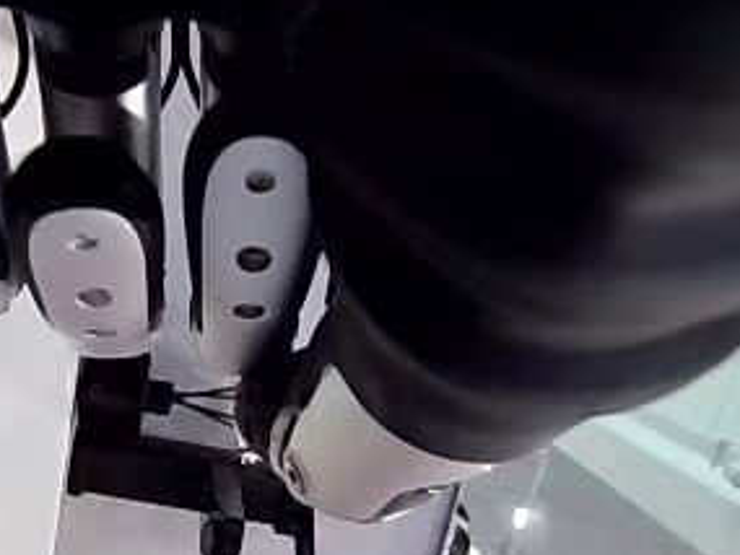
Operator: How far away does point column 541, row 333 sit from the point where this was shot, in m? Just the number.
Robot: 0.068
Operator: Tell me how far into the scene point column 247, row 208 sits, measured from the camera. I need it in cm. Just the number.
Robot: 9.2
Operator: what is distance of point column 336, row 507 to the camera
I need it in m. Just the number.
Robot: 0.106
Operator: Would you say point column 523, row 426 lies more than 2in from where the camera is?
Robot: yes
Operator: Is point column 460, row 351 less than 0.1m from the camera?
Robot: yes
